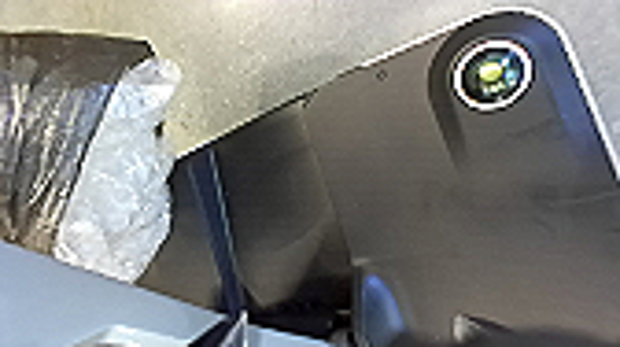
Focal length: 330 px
What's the z-distance of point (x=300, y=20) from the camera?
a: 0.609 m b: 0.286 m
Answer:
a
At what distance from the camera does the crinkled dark bag at (x=60, y=119) appear?
a: 0.532 m b: 0.301 m
Answer:
b
Of point (x=42, y=53) and point (x=123, y=323), which is a longer way from the camera?
a: point (x=123, y=323) b: point (x=42, y=53)
Answer:
b
